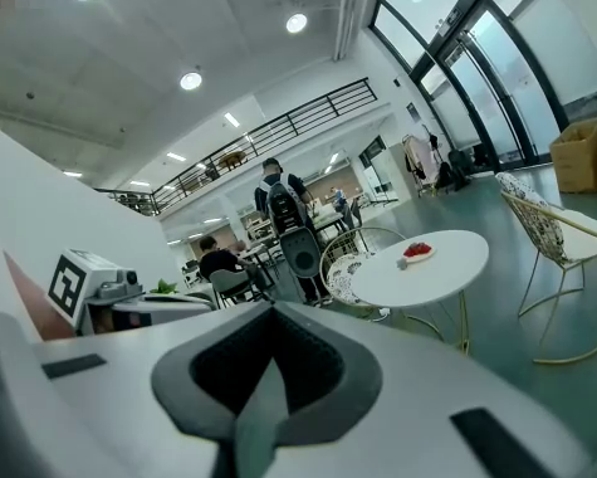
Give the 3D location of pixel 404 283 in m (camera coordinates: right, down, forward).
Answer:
(0.327, 0.143, 0.564)

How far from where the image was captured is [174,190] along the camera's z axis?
5.05 m

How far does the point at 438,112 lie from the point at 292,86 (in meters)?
3.79

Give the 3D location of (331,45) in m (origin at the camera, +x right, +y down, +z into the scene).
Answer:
(1.104, -5.343, 3.769)

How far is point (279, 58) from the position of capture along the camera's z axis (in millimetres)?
3711

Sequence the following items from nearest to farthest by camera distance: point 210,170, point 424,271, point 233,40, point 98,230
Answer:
point 424,271
point 98,230
point 233,40
point 210,170

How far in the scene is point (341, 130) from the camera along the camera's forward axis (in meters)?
4.46

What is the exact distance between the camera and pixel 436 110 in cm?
317.0

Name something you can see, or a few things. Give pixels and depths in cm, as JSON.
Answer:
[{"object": "strawberries", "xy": [417, 249], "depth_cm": 67.4}]

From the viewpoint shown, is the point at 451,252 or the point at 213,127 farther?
the point at 213,127

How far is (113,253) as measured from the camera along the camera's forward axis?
199.1cm

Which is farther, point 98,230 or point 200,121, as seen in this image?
point 200,121

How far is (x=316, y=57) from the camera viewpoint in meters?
3.90

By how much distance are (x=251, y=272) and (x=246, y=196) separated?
312.3 centimetres

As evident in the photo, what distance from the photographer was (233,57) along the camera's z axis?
334.9cm

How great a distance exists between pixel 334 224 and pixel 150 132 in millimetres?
5556

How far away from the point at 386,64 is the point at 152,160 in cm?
690.4

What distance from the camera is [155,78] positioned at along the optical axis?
2.85 metres
